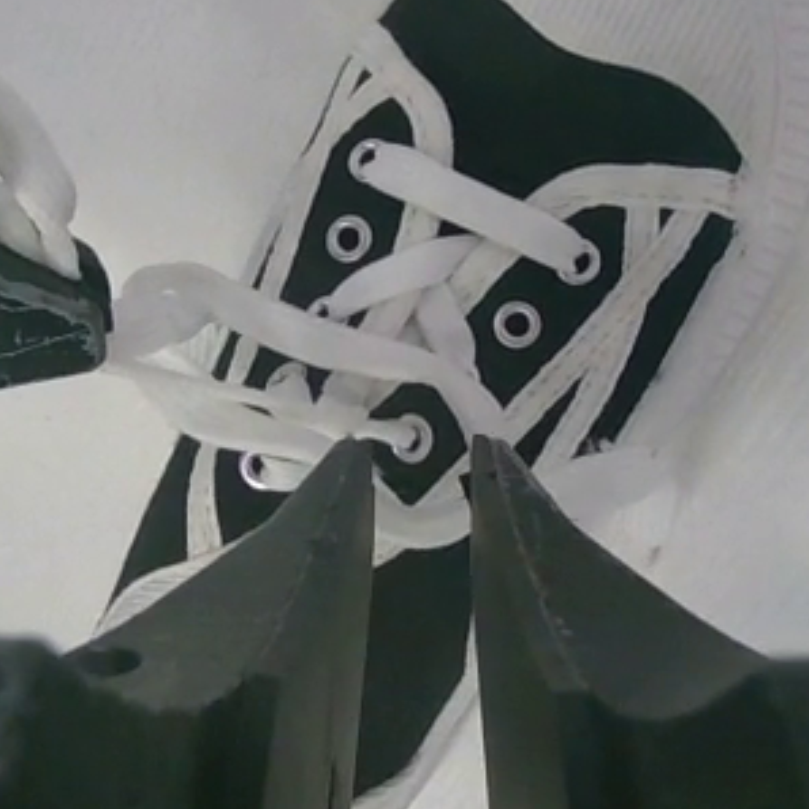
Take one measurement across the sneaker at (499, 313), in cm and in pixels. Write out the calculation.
Physical span ≈ 9.2 cm
Endpoints: (300, 158), (669, 445)
Span in the image = √((669 - 300)² + (445 - 158)²) = 467 px
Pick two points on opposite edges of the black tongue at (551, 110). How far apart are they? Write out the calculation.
Physical span ≈ 2.8 cm
Endpoints: (510, 190), (578, 58)
Span in the image = √((578 - 510)² + (190 - 58)²) = 148 px
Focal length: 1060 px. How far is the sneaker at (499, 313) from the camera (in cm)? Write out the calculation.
Distance from the camera = focal length × physical span / span in the image = 1060 × 9.2 / 467 = 20.9 cm
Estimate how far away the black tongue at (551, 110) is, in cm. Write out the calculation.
Distance from the camera = focal length × physical span / span in the image = 1060 × 2.8 / 148 = 20.1 cm
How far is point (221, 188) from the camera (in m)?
0.27
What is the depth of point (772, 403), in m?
0.23
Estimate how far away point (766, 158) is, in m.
0.19
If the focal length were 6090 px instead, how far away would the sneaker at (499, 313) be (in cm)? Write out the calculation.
Distance from the camera = focal length × physical span / span in the image = 6090 × 9.2 / 467 = 120.0 cm
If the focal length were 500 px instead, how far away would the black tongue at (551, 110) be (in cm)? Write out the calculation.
Distance from the camera = focal length × physical span / span in the image = 500 × 2.8 / 148 = 9.5 cm
